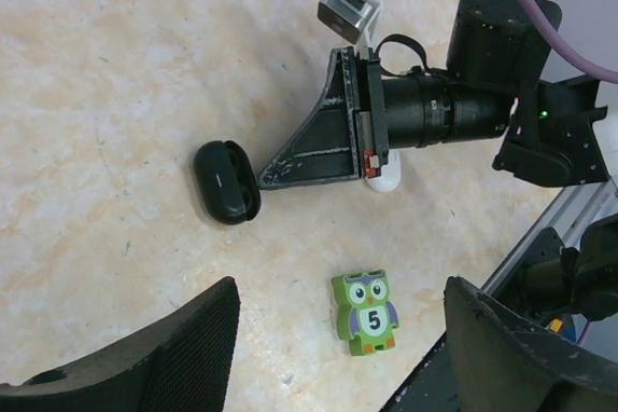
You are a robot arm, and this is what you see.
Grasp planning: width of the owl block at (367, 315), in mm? about 53 millimetres
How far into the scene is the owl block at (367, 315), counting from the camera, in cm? about 40.2 centimetres
